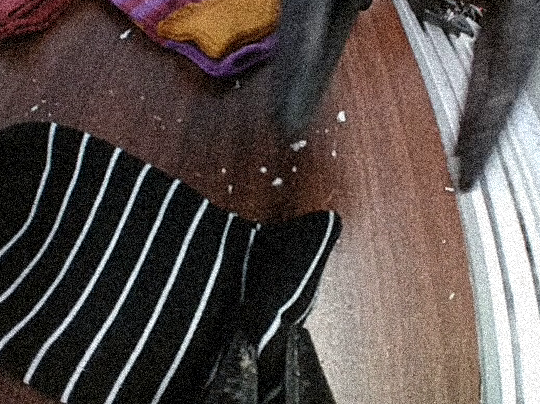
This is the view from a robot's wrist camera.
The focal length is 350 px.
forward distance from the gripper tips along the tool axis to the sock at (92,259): 1.0cm
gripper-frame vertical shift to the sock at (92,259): Up by 2.1cm
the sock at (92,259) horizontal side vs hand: Left
